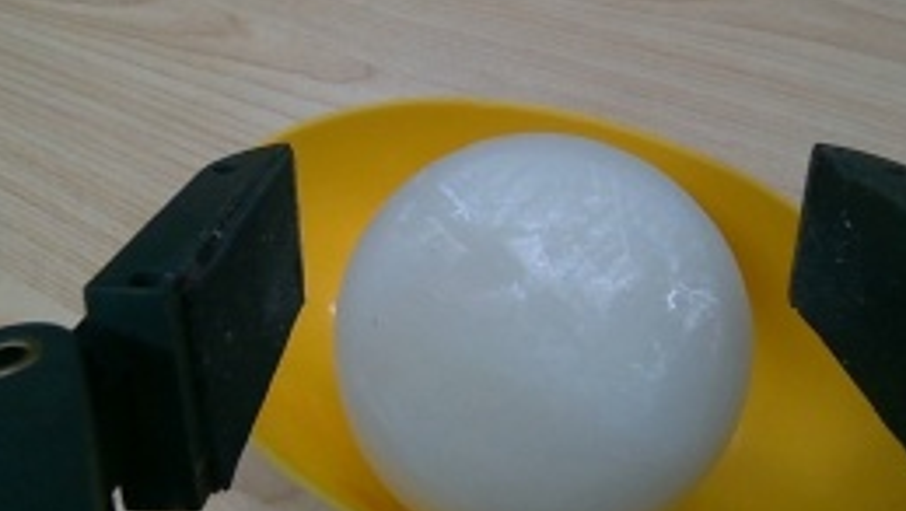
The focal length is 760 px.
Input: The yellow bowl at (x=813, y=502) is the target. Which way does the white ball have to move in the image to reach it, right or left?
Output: right
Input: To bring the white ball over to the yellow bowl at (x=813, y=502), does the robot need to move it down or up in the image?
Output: down
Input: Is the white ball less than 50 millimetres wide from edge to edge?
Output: no
